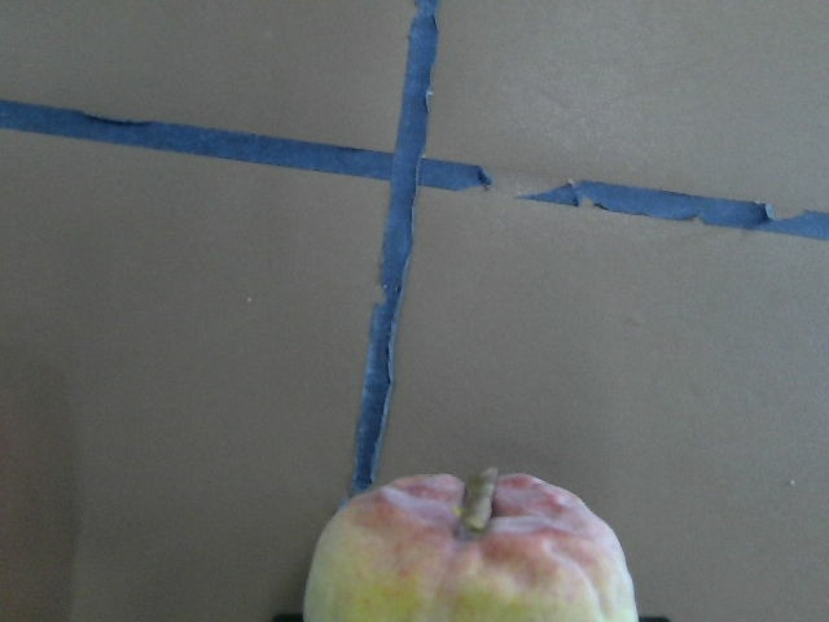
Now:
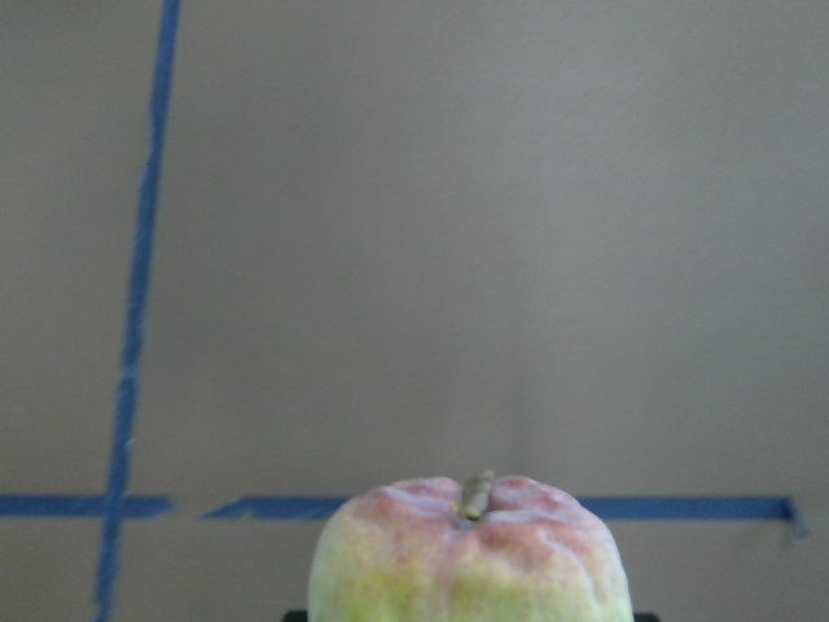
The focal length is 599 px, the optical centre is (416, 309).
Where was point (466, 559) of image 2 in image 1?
moved
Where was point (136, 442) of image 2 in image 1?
[432, 99]
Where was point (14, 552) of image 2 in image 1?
[258, 214]
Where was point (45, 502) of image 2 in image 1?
[305, 156]
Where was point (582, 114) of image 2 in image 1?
out of view
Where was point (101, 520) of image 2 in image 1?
[383, 188]
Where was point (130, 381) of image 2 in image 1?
[424, 24]
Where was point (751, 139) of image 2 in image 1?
out of view
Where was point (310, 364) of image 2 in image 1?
[663, 38]
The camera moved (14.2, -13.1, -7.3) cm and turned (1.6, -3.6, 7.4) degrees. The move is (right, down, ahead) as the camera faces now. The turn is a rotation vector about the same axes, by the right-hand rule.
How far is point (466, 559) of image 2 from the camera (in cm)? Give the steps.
Match in image 1: it moved, so can't triangulate
Depth ≈ 13.1 cm
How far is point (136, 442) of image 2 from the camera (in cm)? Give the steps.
Match in image 1: (432, 99)
Lens distortion: small
Without the rotation = (432, 99) rotated by (-1.6, 3.6, -7.4) degrees = (443, 114)
Shift in y = 114 - 442 = -328 px
Pixels from centre = 114 - 309 = -195 px
Depth = (focal length · move down - pixels from centre · move ahead) / shift = (599 · (-13.1) - (-195) · (-7.3)) / (-328) = (-7846.9 - 1423.5) / (-328) = -9270.4 / (-328) = 28.3 cm
